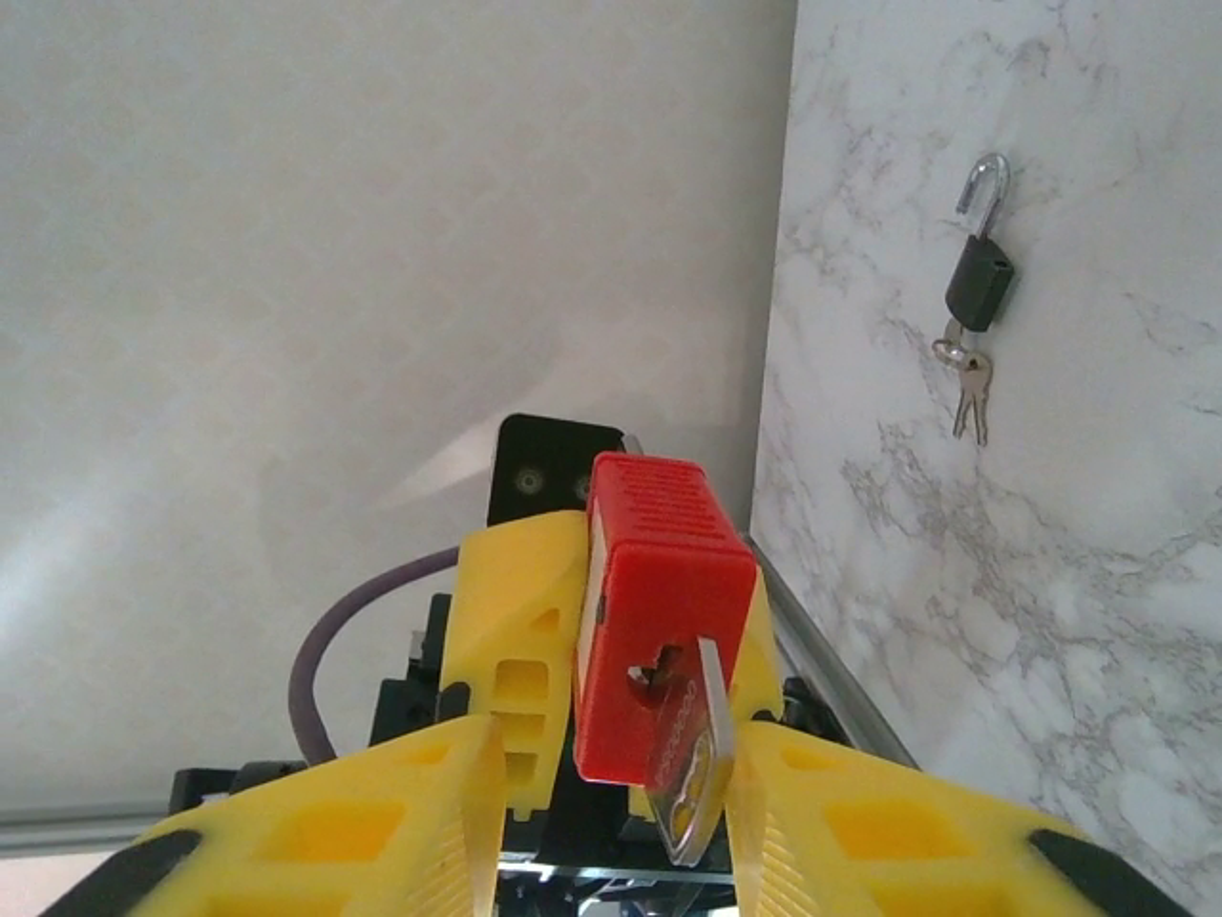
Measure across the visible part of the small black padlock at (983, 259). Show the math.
Real span ≈ 7.3 cm
Edge pixels: (974, 331), (997, 155)
Span in the image = sqrt((997 - 974)^2 + (331 - 155)^2) = 177 px
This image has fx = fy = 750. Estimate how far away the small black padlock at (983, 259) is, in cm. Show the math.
Depth = focal length * real span / span in the image = 750 * 7.3 / 177 = 30.9 cm
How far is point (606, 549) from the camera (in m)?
0.10
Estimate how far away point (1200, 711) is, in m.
0.22
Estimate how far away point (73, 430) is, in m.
0.61
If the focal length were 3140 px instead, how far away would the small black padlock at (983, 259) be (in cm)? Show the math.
Depth = focal length * real span / span in the image = 3140 * 7.3 / 177 = 129.5 cm
